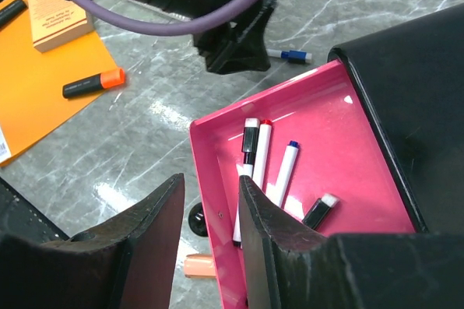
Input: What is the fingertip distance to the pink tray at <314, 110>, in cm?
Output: Roughly 14.4 centimeters.
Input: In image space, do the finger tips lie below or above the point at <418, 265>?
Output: Above.
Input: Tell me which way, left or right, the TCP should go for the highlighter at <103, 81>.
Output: Left.
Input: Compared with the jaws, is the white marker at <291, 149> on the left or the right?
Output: Right.
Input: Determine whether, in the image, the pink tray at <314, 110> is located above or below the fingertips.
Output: Above.
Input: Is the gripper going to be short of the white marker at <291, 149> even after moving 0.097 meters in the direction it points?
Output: No.
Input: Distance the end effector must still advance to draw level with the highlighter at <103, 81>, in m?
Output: Roughly 0.288 meters.
